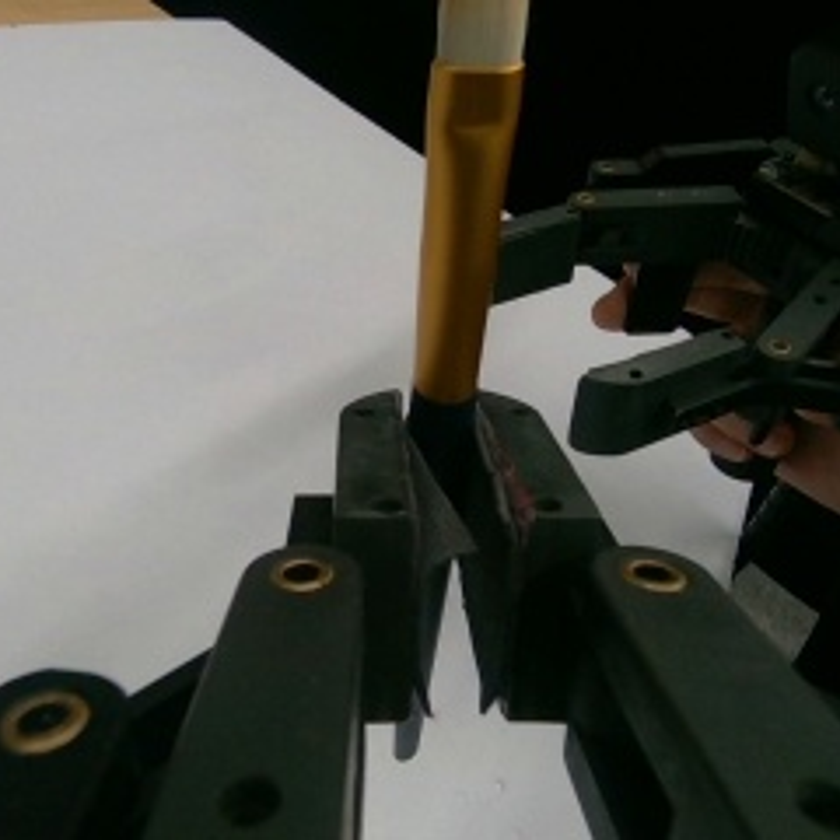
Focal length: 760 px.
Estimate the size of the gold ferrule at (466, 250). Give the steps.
Physical size ≈ 3.9 cm
Endpoints: (458, 402), (476, 70)
Size in the image = √((476 − 458)² + (402 − 70)²) = 332 px
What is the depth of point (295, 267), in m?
0.388
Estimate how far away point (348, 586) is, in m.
0.071
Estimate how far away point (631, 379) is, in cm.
16.7
